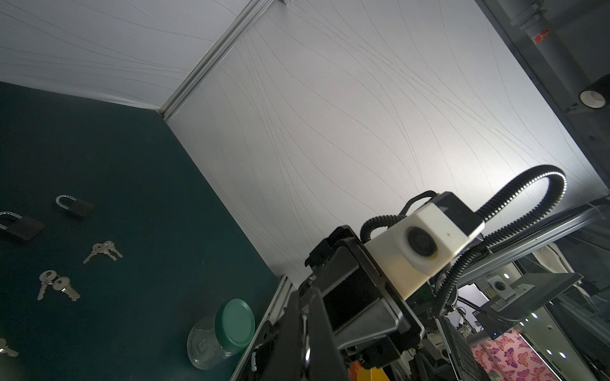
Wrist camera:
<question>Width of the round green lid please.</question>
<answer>The round green lid has a width of 78mm.</answer>
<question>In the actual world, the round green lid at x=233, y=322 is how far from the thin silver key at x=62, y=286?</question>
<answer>distance from the round green lid at x=233, y=322 to the thin silver key at x=62, y=286 is roughly 267mm</answer>
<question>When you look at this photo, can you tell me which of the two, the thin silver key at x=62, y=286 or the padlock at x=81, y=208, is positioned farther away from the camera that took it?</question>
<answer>Of the thin silver key at x=62, y=286 and the padlock at x=81, y=208, the more distant from the viewpoint is the padlock.</answer>
